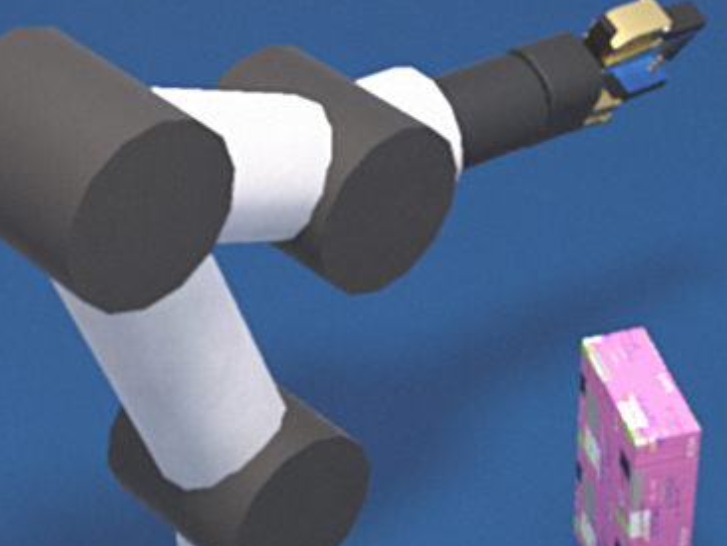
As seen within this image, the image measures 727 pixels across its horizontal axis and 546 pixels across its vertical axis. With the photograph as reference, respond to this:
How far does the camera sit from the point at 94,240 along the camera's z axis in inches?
41.61

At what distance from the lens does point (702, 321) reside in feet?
5.473

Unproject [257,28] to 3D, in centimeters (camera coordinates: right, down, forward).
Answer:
(-9.2, -21.3, 197.6)

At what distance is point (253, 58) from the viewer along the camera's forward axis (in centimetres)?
128.9

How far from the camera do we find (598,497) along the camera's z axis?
1437 mm

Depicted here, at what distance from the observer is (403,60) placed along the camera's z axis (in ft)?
6.336

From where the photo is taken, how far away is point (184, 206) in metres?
1.091

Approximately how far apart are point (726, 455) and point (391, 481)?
226mm

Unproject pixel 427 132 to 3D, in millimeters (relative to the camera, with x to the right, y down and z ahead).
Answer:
(35, -77, 1250)

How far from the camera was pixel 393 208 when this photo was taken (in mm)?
1261

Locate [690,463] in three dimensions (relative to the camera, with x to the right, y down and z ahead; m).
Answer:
(0.191, 0.112, 1.357)

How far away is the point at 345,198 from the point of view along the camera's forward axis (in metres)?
1.226

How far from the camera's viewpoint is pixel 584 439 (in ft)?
4.732
